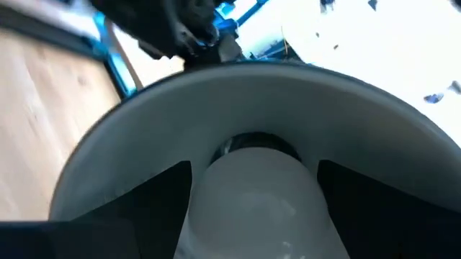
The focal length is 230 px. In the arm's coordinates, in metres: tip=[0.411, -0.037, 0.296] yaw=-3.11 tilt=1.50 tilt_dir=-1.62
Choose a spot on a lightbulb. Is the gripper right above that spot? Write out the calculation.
Lightbulb: at (253, 198)
Going straight down, the gripper lands: below the image
Error right in the image ≈ -0.002 m
Error up in the image ≈ -0.020 m (measured in the arm's xy plane; from this camera angle, the point appears above the landing spot)
Image right, in the arm's axes = (cos(yaw), sin(yaw)) = (cos(-3.11), sin(-3.11)) = (-1.000, -0.032)
Image up, in the arm's axes = (-sin(yaw), cos(yaw)) = (0.032, -1.000)
Move = error right × image right + error up × image up = -0.002 × (-1.000, -0.032) + (-0.020) × (0.032, -1.000) = (0.001, 0.020) m
Goal = tip + move = (0.411, -0.037) + (0.001, 0.020) = (0.412, -0.017) m
Distance to move = √(0.001² + 0.020²) = 0.02002 m
Lined up (within 0.02 m)? 0.02002 ≥ 0.02, so no
